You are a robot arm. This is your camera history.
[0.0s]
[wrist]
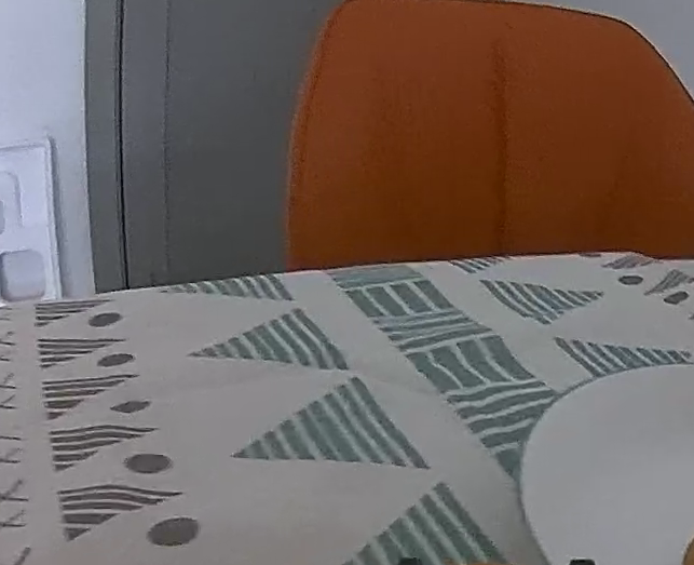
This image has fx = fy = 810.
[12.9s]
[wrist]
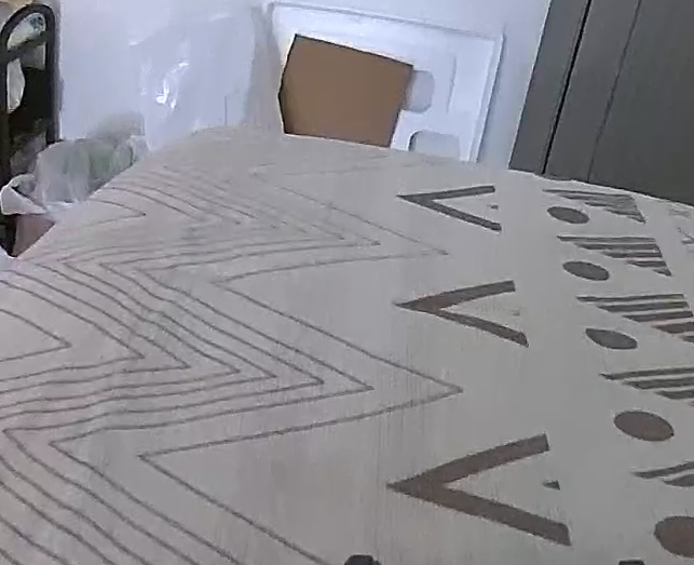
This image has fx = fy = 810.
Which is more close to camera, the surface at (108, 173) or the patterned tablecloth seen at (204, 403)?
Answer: the patterned tablecloth seen at (204, 403)
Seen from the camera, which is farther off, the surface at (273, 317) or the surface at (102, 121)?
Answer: the surface at (102, 121)
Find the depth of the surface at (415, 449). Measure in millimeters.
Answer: about 203 mm
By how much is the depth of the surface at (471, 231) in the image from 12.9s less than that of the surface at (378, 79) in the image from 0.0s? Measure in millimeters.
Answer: 384 mm
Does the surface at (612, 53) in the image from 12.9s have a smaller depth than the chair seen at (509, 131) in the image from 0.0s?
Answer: no
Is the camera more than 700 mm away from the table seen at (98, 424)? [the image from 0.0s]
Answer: no
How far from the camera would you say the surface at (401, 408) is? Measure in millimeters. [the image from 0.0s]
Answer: about 357 mm
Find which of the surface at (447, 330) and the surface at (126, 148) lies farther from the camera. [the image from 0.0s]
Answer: the surface at (126, 148)
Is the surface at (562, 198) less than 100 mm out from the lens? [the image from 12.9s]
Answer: no
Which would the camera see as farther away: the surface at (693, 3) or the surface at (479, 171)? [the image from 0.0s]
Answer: the surface at (693, 3)
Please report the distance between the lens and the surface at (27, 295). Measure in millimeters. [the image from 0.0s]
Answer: about 1589 mm
